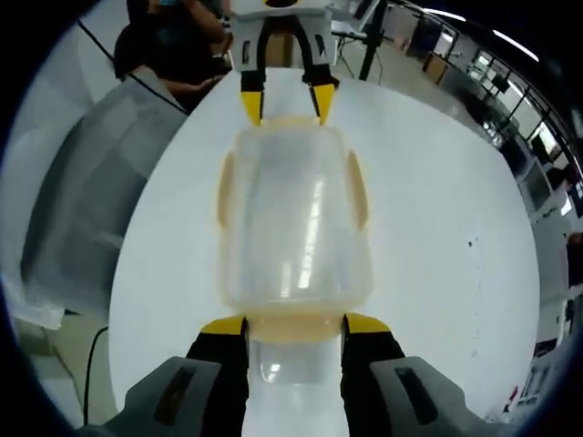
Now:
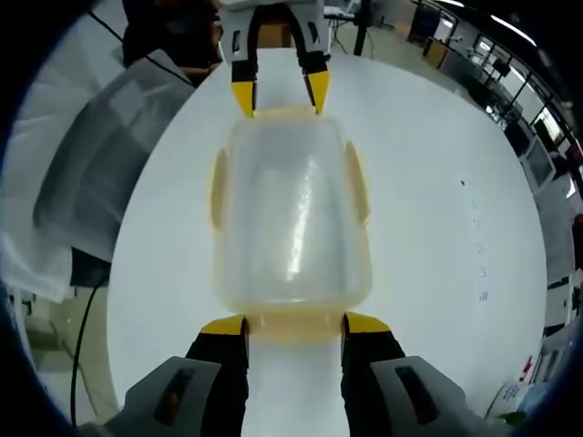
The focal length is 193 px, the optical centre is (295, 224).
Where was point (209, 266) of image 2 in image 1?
hidden
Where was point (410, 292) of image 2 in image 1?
hidden
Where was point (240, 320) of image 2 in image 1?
on the gripper
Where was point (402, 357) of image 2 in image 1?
on the gripper
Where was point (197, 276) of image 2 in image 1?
hidden
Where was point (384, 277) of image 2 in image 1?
hidden
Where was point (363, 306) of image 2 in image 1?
hidden
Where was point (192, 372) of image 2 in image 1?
on the gripper
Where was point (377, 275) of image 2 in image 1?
hidden
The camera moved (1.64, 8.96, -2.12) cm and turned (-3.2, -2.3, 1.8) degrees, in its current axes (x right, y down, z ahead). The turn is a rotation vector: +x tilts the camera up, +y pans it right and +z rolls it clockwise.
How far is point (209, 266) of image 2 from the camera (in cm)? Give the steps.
In image 1: hidden, so can't triangulate
Depth: about 20.6 cm
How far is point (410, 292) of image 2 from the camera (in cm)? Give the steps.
In image 1: hidden, so can't triangulate
Depth: about 19.6 cm
